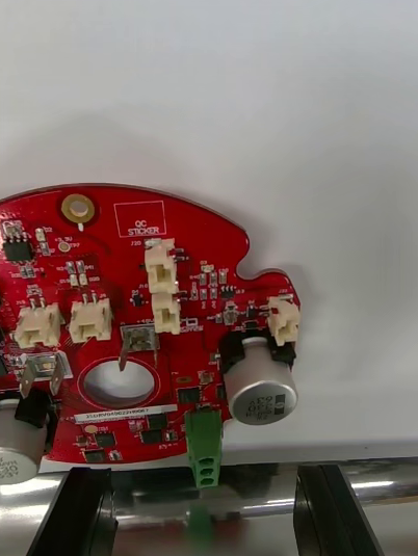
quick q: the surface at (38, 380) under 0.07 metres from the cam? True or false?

false

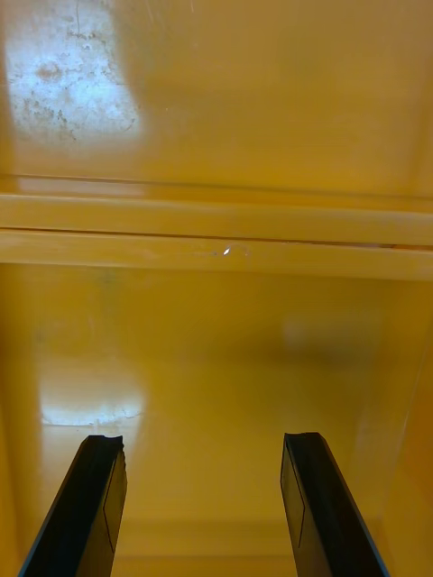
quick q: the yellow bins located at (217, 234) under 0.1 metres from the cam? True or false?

false

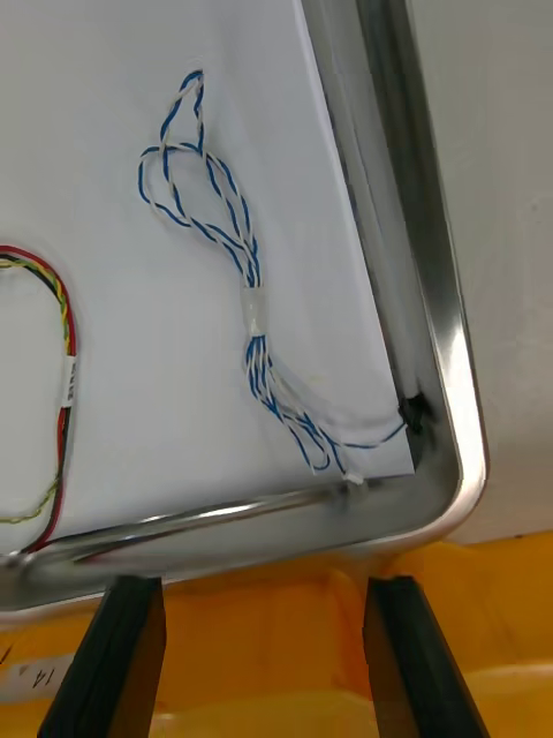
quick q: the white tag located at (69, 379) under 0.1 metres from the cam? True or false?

false

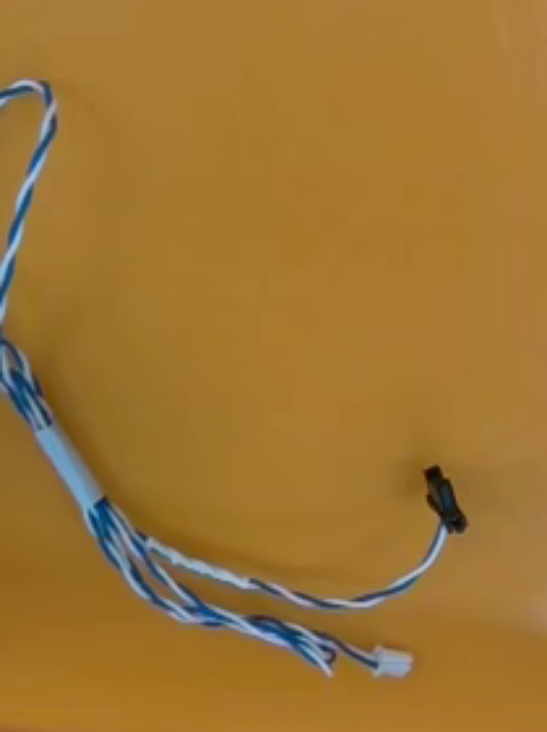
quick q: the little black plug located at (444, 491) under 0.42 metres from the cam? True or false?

true

